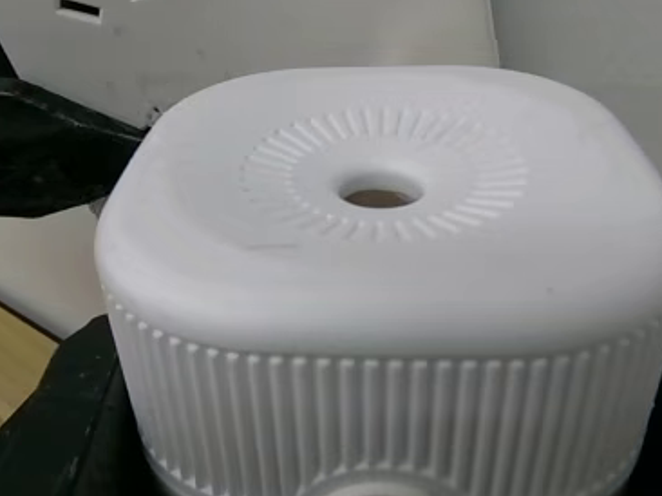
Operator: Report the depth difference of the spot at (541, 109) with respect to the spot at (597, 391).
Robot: Around 0.9 in.
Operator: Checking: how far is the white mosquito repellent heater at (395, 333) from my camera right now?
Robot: Around 2.2 in.
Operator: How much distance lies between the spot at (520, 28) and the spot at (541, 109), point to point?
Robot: Around 2.3 in.
